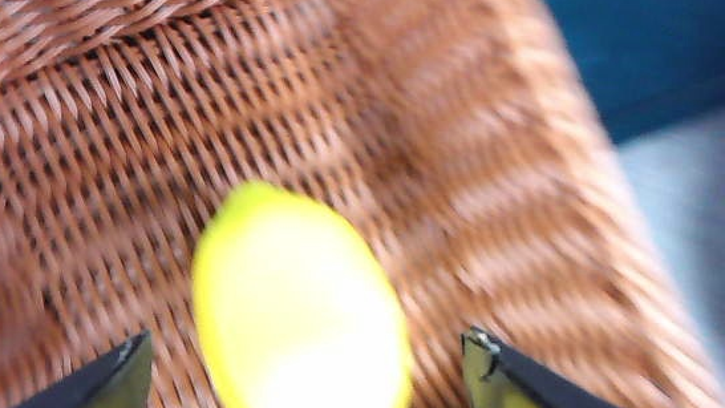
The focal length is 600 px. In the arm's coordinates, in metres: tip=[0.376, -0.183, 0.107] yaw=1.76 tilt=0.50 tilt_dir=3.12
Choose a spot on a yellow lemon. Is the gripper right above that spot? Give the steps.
Yellow lemon: pixel (304, 335)
Where the gripper would land: (300, 359)
Gap right in the picture ≈ 0.001 m
Gap up in the picture ≈ 0.006 m
Picture right, in the arm's axes = (cos(yaw), sin(yaw)) = (cos(1.76), sin(1.76)) = (-0.188, 0.982)
Picture up, in the arm's axes = (-sin(yaw), cos(yaw)) = (-0.982, -0.188)
Move = gap right · picture right + gap up · picture up = 0.001 · (-0.188, 0.982) + 0.006 · (-0.982, -0.188) = (-0.006, 0.000) m
New position = tip + move = (0.376, -0.183) + (-0.006, 0.000) = (0.370, -0.183) m
Distance to move = √((-0.006)² + 0.000²) = 0.006 m
Lined up (within 0.02 m)? 0.006 < 0.02, so yes
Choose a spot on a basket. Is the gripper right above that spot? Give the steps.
Basket: pixel (140, 108)
Where the gripper would land: (300, 359)
Gap right in the picture ≈ -0.050 m
Gap up in the picture ≈ 0.082 m
Picture right, in the arm's axes = (cos(yaw), sin(yaw)) = (cos(1.76), sin(1.76)) = (-0.188, 0.982)
Picture up, in the arm's axes = (-sin(yaw), cos(yaw)) = (-0.982, -0.188)
Move = gap right · picture right + gap up · picture up = -0.050 · (-0.188, 0.982) + 0.082 · (-0.982, -0.188) = (-0.071, -0.065) m
New position = tip + move = (0.376, -0.183) + (-0.071, -0.065) = (0.305, -0.248) m
Distance to move = √((-0.071)² + (-0.065)²) = 0.096 m
Lined up (within 0.02 m)? 0.096 ≥ 0.02, so no
